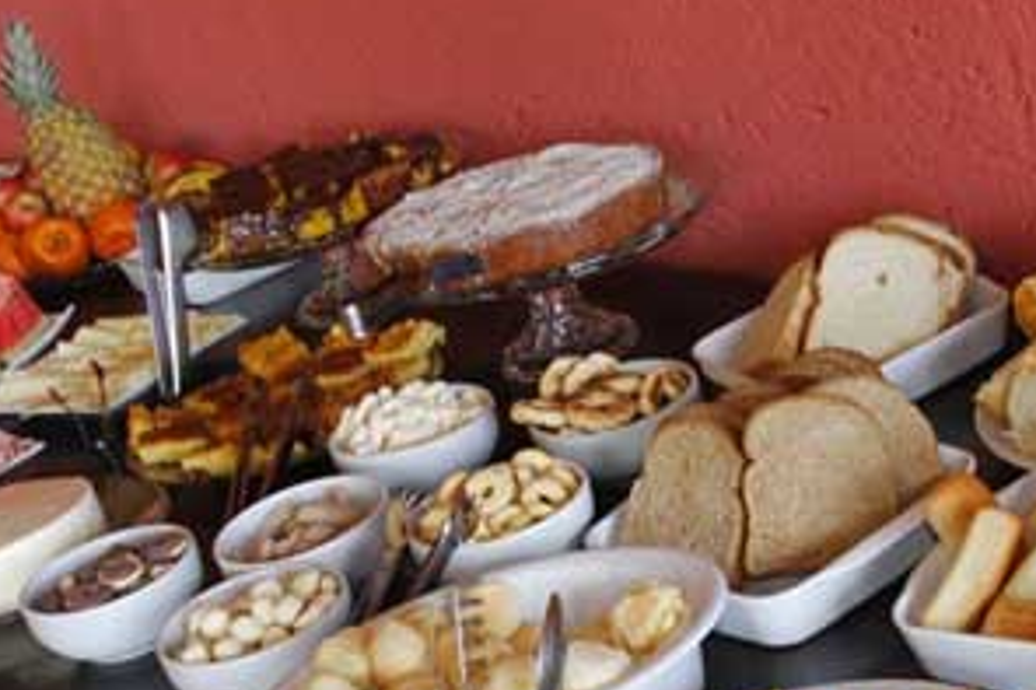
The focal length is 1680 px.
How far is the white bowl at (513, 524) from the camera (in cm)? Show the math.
Edges: (419, 548), (591, 480)
Actual size: about 12.6 cm
Apparent size = sqrt((591 - 419)^2 + (548 - 480)^2) = 185 px
Distance = focal length * actual size / apparent size = 1680 * 12.6 / 185 = 114.4 cm
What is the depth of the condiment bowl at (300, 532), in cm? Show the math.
Edges: (217, 533), (386, 532)
Actual size: about 12.5 cm
Apparent size = sqrt((386 - 217)^2 + (533 - 532)^2) = 169 px
Distance = focal length * actual size / apparent size = 1680 * 12.5 / 169 = 124.3 cm
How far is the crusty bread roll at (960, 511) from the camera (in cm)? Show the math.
Edges: (983, 480), (933, 536)
Actual size: about 4.4 cm
Apparent size = sqrt((983 - 933)^2 + (536 - 480)^2) = 75 px
Distance = focal length * actual size / apparent size = 1680 * 4.4 / 75 = 98.6 cm
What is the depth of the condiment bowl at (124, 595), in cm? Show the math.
Edges: (30, 635), (202, 549)
Actual size: about 13.7 cm
Apparent size = sqrt((202 - 30)^2 + (635 - 549)^2) = 192 px
Distance = focal length * actual size / apparent size = 1680 * 13.7 / 192 = 119.9 cm
